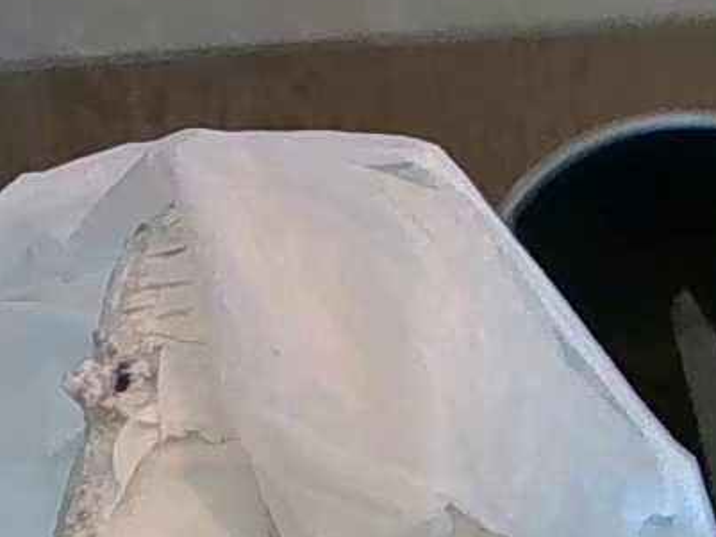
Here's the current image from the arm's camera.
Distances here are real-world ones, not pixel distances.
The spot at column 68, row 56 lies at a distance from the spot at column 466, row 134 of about 26 cm.
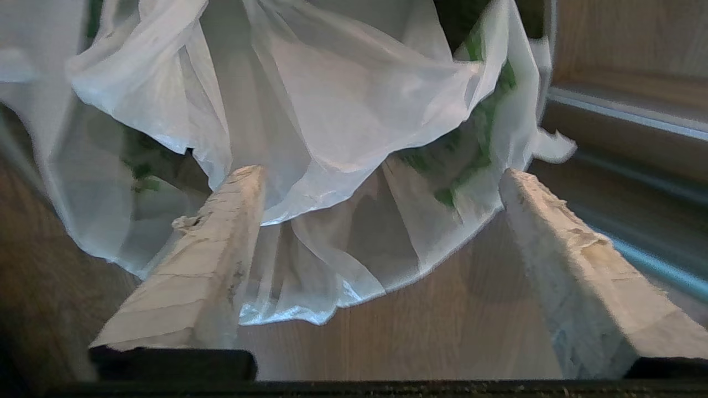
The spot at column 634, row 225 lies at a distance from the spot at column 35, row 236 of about 71 cm.
